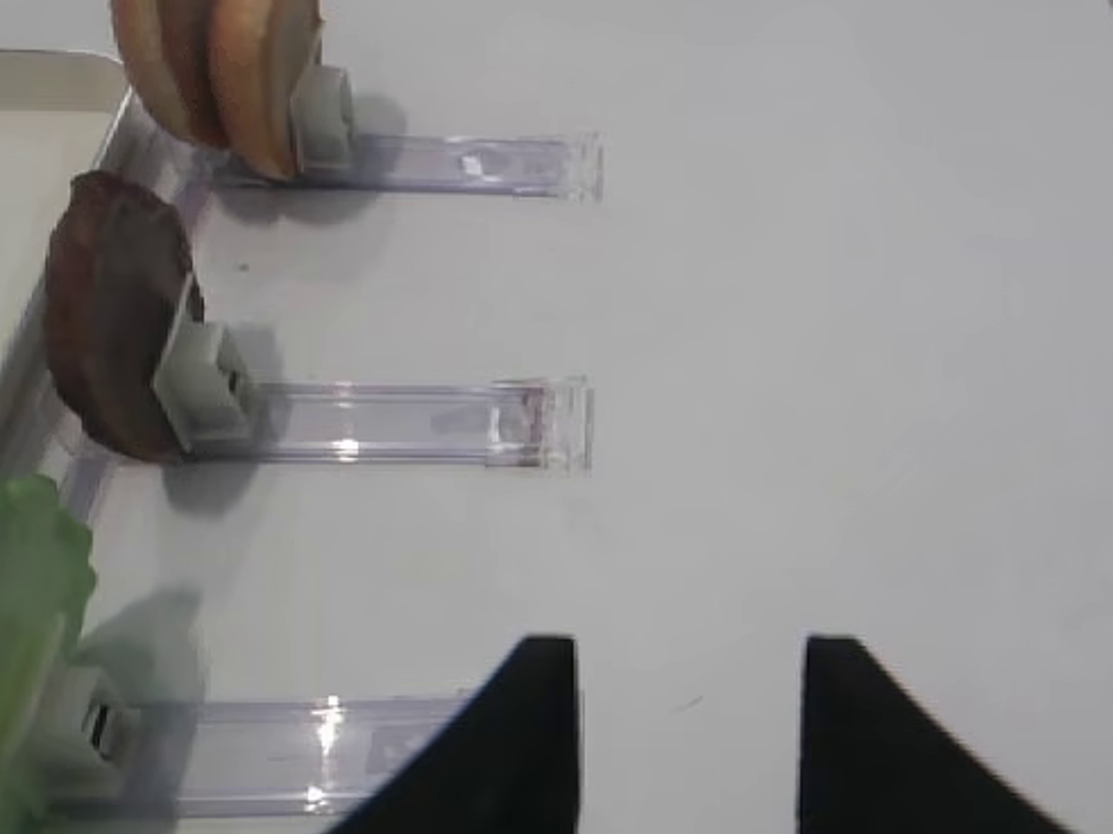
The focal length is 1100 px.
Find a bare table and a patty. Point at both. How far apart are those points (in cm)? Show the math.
Bare table: pixel (912, 311), depth ≈ 42.7 cm
Patty: pixel (116, 311), depth ≈ 29.3 cm
Offset across the image ≈ 23.7 cm
Depth offset = 42.7 - 29.3 = 13.4 cm
Distance = √(offset across the image² + depth offset²) = √(23.7² + 13.4²) = 27.2 cm
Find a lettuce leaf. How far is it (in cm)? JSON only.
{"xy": [10, 653], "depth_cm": 24.3}
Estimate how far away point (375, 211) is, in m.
0.431
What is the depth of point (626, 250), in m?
0.432
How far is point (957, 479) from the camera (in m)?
0.377
